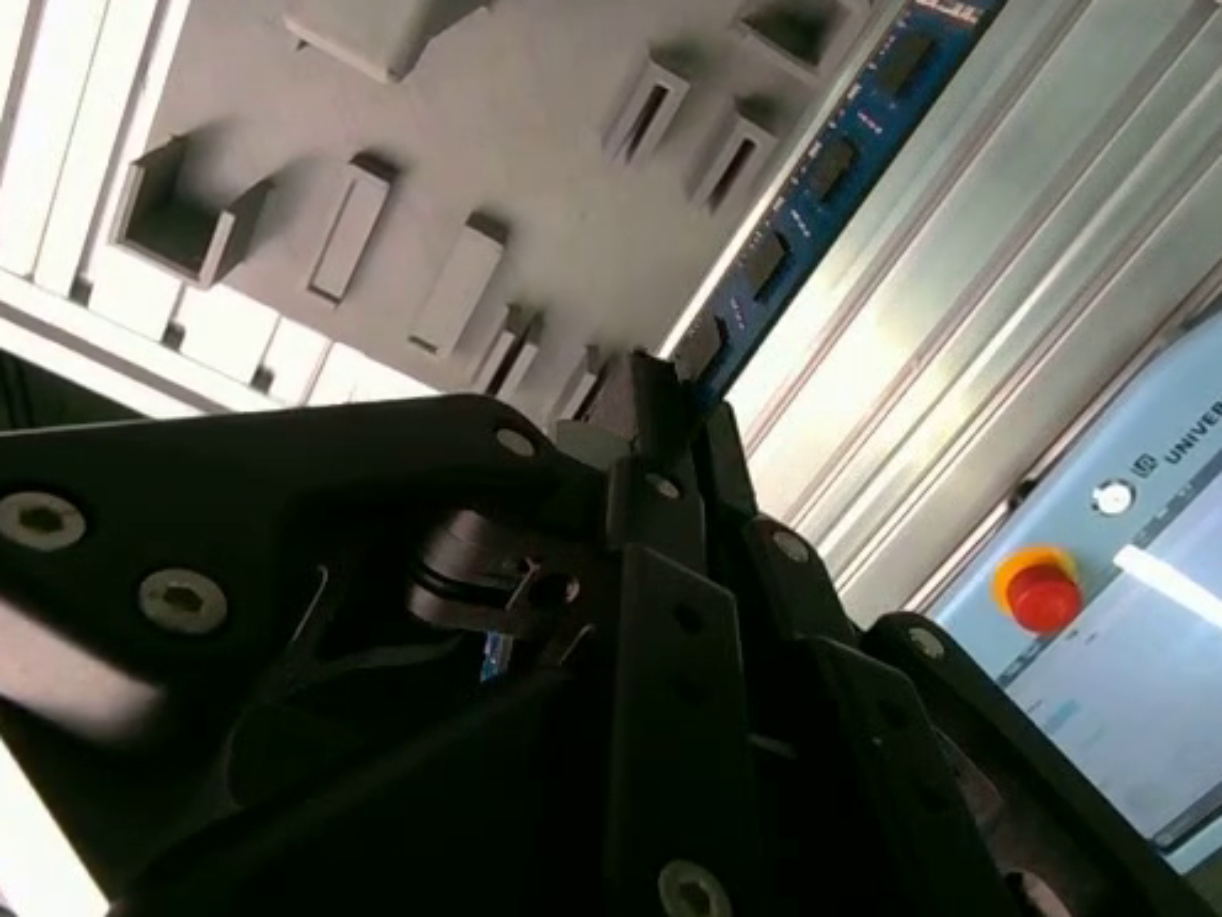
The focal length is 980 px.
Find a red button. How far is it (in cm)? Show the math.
Location: (1040, 595)
Opposite edges: (1018, 573), (1068, 624)
Apparent span = sqrt((1068 - 1018)^2 + (624 - 573)^2) = 71 px
True span: about 3.0 cm
Depth = focal length * true span / apparent span = 980 * 3.0 / 71 = 41.4 cm
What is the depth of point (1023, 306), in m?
0.395
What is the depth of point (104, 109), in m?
0.361
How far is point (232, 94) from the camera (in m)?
0.352
